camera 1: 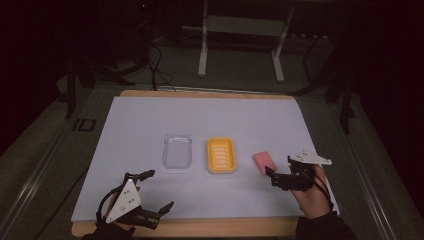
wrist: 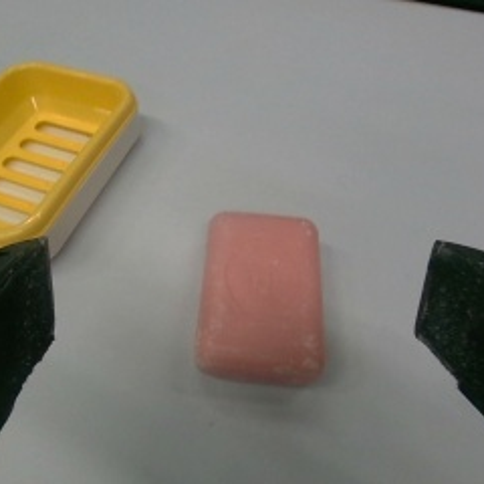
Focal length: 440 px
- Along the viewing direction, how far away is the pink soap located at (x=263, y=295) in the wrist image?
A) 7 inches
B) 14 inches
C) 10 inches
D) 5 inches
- A
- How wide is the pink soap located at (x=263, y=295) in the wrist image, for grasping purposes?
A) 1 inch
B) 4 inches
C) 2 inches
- C
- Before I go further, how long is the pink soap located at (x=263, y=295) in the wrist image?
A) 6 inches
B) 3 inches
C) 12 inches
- B
